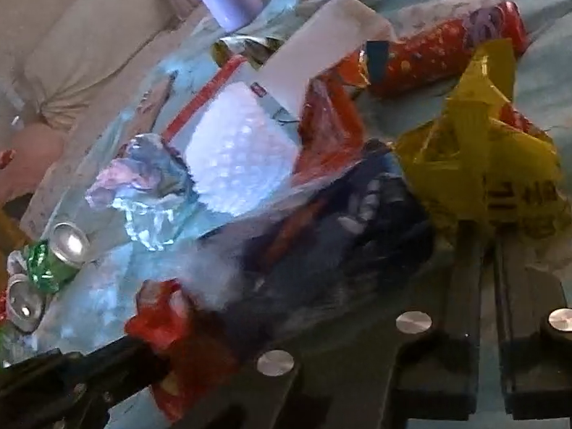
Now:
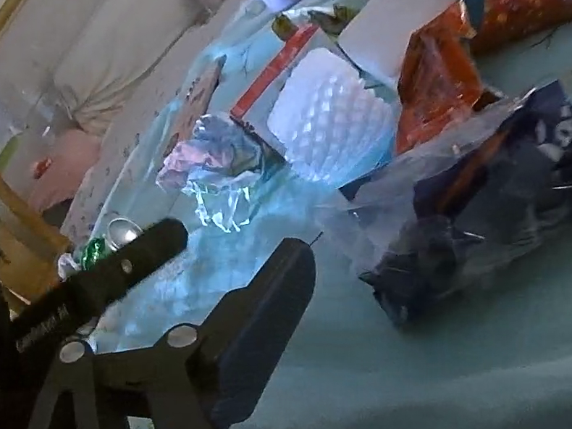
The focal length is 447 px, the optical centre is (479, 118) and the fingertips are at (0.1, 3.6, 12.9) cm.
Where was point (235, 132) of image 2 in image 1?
[163, 156]
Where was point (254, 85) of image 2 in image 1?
[184, 111]
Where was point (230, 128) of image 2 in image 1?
[159, 151]
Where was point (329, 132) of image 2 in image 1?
[232, 169]
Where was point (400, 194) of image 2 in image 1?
[237, 248]
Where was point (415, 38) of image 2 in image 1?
[312, 84]
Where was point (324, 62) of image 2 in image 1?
[234, 100]
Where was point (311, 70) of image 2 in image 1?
[223, 107]
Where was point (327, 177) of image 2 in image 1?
[233, 209]
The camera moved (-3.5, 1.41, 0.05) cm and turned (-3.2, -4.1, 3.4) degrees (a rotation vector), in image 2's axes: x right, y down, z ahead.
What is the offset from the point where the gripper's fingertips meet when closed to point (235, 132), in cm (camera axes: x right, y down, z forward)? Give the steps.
Same point in image 1: (163, 156)
Lens distortion: too large to triangulate
Estimated depth ≈ 26.0 cm
Right of the camera ≈ -15.9 cm
Down from the camera ≈ 0.9 cm
From the fingertips = (right, down, depth) - fingertips = (-15.9, 0.9, 26.0) - (0.1, 3.6, 12.9) = (-16.0, -2.7, 13.1) cm
Is that point where the fingertips would close? no
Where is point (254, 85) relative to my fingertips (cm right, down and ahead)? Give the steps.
Same point in image 1: (184, 111)
Lens distortion: too large to triangulate
Estimated depth ≈ 28.2 cm
Right of the camera ≈ -15.7 cm
Down from the camera ≈ -2.3 cm
From the fingertips = (right, down, depth) - fingertips = (-15.7, -2.3, 28.2) - (0.1, 3.6, 12.9) = (-15.8, -5.9, 15.3) cm
Is that point where the fingertips would close? no
